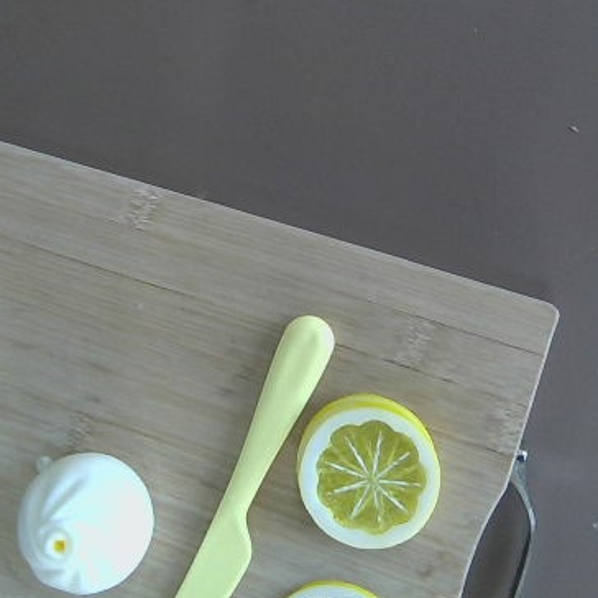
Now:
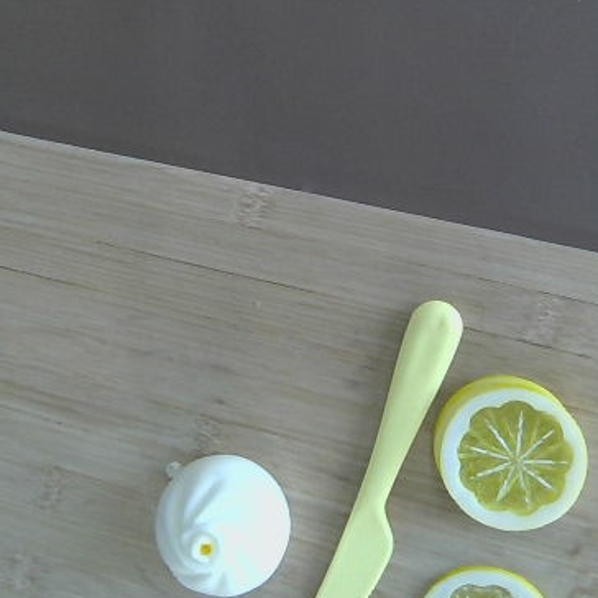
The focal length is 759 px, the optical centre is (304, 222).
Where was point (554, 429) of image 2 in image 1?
[410, 451]
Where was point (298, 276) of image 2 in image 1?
[180, 281]
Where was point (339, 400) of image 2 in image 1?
[211, 406]
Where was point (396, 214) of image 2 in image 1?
[280, 227]
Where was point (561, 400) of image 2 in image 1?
[423, 422]
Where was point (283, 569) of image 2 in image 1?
[143, 570]
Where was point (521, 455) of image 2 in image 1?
[377, 475]
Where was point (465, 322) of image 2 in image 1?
[337, 339]
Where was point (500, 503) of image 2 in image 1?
[353, 520]
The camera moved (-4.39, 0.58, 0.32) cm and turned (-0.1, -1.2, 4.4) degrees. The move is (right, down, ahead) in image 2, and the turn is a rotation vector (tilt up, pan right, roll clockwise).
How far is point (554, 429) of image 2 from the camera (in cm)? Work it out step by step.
Same point in image 1: (410, 451)
Lens distortion: small
Corrected for the turn = (410, 451) rotated by (0.1, 1.2, -4.4) degrees = (443, 441)
Disparity in x = 443 - 554 = -111 px
Pixels from centre = 443 - 304 = 139 px
Depth = (focal length * move right - pixels from centre * move ahead) / disparity = (759 * (-4.39) - 139 * 0.32) / (-111) = (-3332.01 - 44.48) / (-111) = -3376.49 / (-111) = 30.4 cm
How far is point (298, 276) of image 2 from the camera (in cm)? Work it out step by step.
Same point in image 1: (180, 281)
Lens distortion: small
Corrected for the turn = (180, 281) rotated by (0.1, 1.2, -4.4) degrees = (201, 288)
Disparity in x = 201 - 298 = -97 px
Pixels from centre = 201 - 304 = -103 px
Depth = (focal length * move right - pixels from centre * move ahead) / disparity = (759 * (-4.39) - (-103) * 0.32) / (-97) = (-3332.01 - (-32.96)) / (-97) = -3299.05 / (-97) = 34.0 cm
